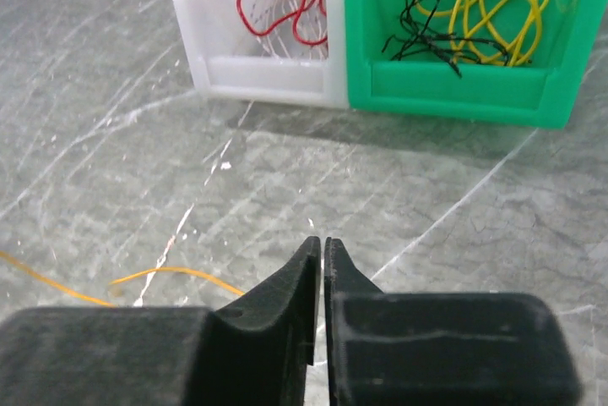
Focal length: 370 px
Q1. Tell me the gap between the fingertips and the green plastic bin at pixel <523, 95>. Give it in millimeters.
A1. About 130 mm.

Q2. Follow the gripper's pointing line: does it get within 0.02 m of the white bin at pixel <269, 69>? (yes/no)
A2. no

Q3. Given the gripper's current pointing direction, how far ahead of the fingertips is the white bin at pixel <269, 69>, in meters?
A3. Still 0.137 m.

